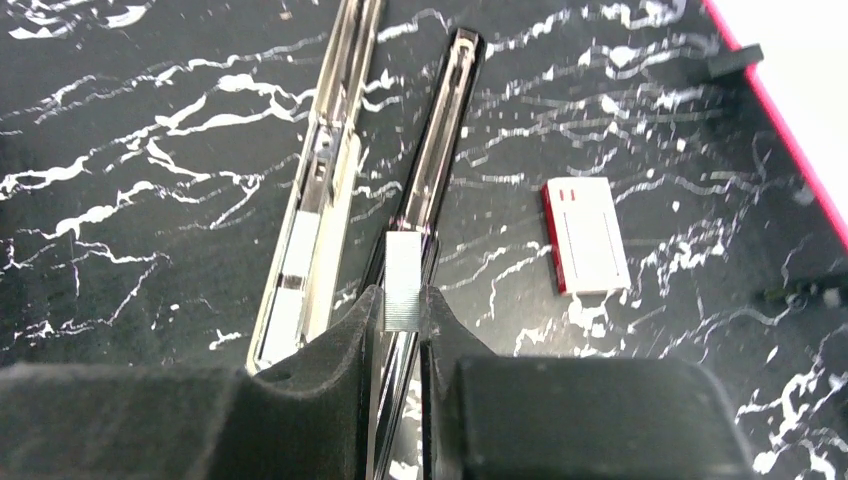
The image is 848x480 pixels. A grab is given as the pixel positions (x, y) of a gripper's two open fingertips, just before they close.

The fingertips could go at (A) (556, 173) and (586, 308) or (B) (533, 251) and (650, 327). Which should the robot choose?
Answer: A

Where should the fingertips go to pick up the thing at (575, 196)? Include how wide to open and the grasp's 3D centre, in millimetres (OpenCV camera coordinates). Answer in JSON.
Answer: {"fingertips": [[532, 238], [628, 235]], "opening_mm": 61, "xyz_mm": [94, -4, 261]}

